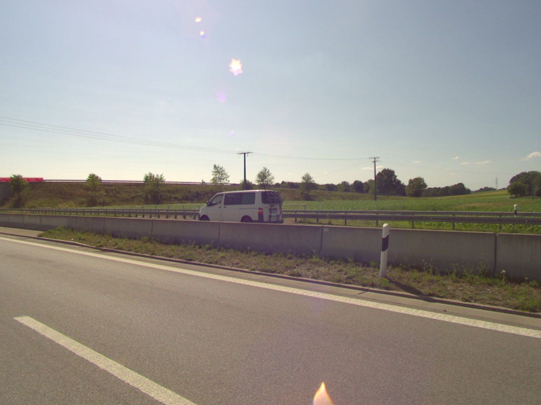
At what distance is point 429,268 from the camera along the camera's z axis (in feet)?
24.1

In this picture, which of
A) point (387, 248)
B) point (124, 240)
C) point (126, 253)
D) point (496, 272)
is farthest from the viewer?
point (124, 240)

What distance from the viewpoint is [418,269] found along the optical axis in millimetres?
7321

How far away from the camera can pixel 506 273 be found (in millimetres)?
6545

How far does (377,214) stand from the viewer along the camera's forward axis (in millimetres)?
21758

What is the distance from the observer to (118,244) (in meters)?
12.7

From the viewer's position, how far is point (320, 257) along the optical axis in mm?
8714

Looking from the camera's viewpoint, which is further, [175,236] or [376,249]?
[175,236]

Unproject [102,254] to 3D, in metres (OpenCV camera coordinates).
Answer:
(-5.17, 1.54, 11.40)

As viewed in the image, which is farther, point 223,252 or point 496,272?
point 223,252

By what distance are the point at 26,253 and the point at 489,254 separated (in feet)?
40.3

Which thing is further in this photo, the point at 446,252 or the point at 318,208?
the point at 318,208

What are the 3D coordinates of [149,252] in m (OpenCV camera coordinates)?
(-3.60, 1.46, 11.16)

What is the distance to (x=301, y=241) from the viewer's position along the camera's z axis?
932cm

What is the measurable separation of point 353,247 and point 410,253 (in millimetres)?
1208

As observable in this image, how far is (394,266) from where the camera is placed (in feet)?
25.0

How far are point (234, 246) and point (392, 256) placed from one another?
4442 mm

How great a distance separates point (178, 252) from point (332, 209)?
25.6 feet

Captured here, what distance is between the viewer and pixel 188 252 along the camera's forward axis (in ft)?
35.8

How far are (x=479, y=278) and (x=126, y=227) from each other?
1200 cm

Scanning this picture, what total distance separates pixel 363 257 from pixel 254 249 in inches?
119

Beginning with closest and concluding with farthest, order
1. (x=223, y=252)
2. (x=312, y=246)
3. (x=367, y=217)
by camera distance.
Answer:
(x=312, y=246)
(x=223, y=252)
(x=367, y=217)

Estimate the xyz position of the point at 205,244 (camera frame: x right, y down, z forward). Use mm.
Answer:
(-1955, 1233, 11312)
